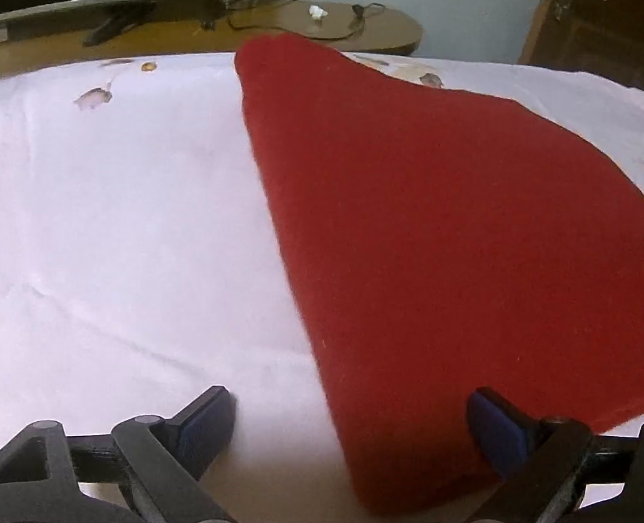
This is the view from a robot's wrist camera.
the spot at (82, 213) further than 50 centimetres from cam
no

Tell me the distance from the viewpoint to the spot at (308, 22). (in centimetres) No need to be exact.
It's about 82 centimetres away.

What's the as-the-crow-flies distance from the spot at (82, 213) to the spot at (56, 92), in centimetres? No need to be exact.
approx 16 centimetres

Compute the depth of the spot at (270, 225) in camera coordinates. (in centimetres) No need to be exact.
Its depth is about 21 centimetres.

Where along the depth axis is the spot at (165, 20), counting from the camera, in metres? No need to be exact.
About 0.74 metres from the camera.

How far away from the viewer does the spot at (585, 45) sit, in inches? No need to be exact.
About 45 inches.

